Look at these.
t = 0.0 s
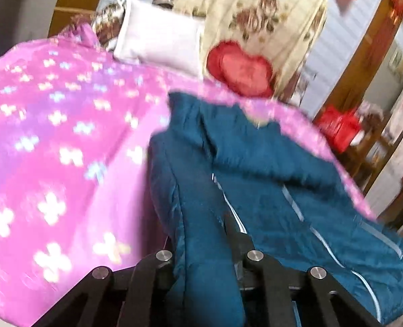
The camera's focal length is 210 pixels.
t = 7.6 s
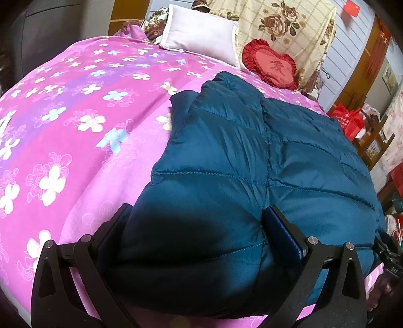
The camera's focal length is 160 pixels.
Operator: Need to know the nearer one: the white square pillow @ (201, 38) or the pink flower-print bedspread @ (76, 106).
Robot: the pink flower-print bedspread
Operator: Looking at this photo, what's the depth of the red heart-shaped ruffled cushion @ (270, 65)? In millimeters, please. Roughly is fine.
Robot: About 785 mm from the camera.
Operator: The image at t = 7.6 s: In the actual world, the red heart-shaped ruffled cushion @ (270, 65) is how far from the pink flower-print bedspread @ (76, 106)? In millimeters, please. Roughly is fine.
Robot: Somewhere around 1060 mm.
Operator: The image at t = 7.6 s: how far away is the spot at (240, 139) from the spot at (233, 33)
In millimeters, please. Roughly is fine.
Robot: Roughly 905 mm.
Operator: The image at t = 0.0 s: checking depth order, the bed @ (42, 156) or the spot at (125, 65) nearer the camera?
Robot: The bed @ (42, 156) is closer.
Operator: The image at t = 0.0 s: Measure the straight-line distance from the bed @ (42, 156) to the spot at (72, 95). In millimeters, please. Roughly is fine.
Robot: Around 212 mm.
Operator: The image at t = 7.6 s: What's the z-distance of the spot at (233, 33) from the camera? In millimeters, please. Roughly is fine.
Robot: Somewhere near 640 mm.
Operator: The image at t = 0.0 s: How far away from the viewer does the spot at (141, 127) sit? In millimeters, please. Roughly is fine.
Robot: Roughly 391 mm.
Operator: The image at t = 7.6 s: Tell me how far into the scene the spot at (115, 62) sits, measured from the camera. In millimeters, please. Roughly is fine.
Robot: Around 317 mm.
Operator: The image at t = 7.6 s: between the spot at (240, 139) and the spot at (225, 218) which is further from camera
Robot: Farther: the spot at (240, 139)
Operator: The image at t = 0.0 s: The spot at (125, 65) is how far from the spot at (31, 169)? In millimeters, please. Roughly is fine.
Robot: roughly 576 mm
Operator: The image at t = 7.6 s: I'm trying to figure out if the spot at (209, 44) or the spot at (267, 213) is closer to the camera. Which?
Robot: It looks like the spot at (267, 213) is nearer.
